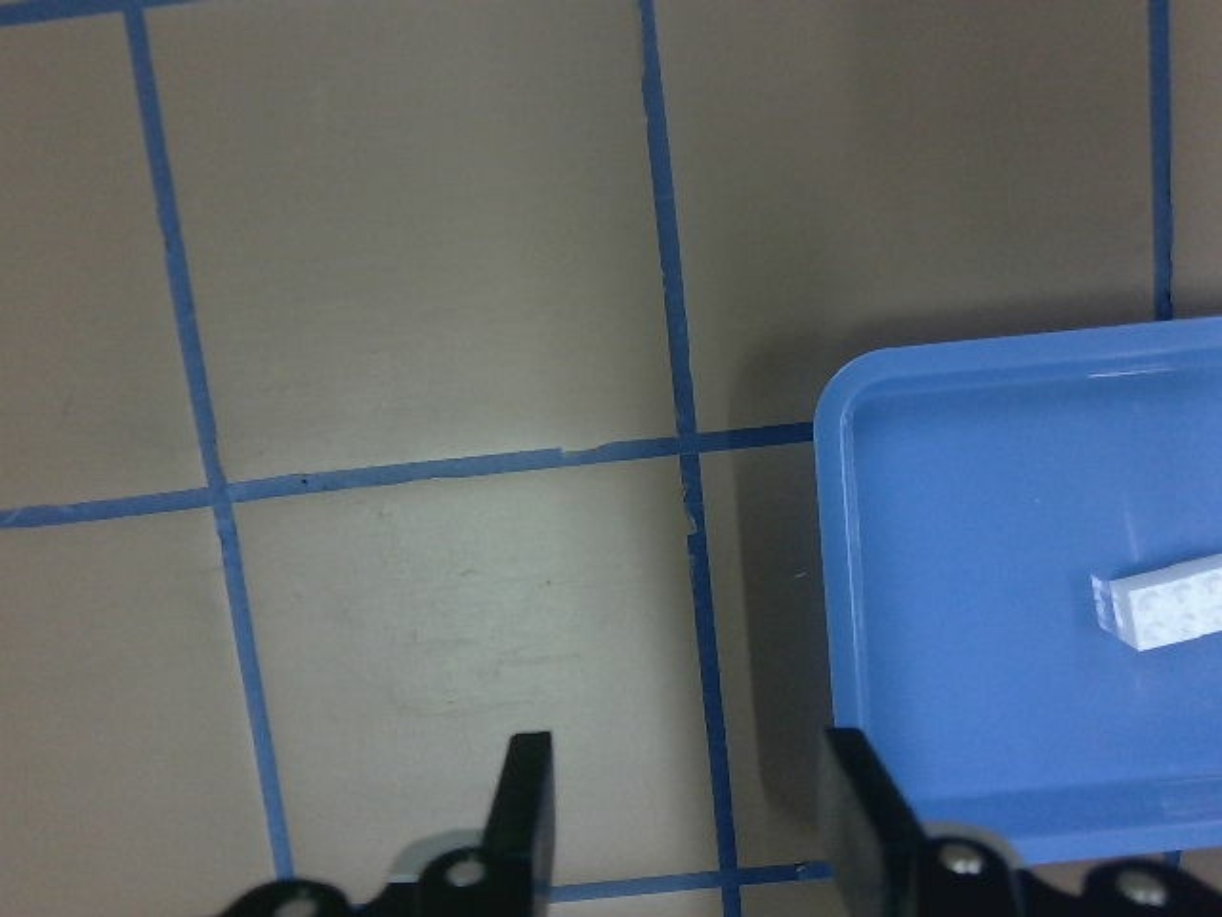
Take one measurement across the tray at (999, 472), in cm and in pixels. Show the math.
Actual span ≈ 26.3 cm
Edge pixels: (1015, 337), (1046, 860)
Apparent span = √((1046 − 1015)² + (860 − 337)²) = 524 px
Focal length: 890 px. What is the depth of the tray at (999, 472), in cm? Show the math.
Distance = focal length × actual span ÷ apparent span = 890 × 26.3 ÷ 524 = 44.7 cm
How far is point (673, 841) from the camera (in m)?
0.477
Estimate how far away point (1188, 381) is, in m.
0.439
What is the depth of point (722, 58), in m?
0.420
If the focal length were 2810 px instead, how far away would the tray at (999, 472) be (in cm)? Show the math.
Distance = focal length × actual span ÷ apparent span = 2810 × 26.3 ÷ 524 = 141.0 cm
